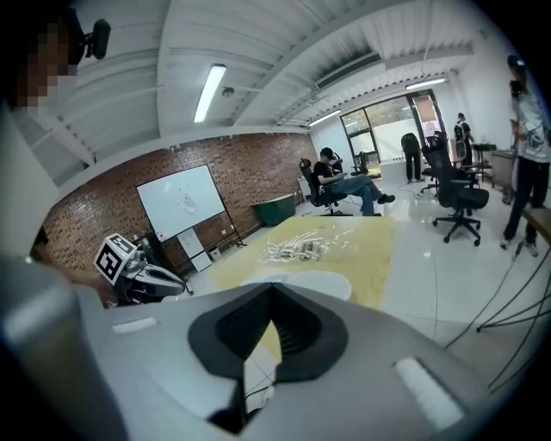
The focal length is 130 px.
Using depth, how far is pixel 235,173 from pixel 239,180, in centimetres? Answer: It's about 18.9 cm.
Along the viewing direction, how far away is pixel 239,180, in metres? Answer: Maybe 2.944 m.
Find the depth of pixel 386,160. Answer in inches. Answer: 130.9 in.
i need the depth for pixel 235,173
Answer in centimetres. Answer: It's roughly 287.7 cm from the lens.
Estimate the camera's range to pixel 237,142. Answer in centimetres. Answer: Looks like 291.0 cm.
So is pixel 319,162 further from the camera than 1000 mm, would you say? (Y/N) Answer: Y
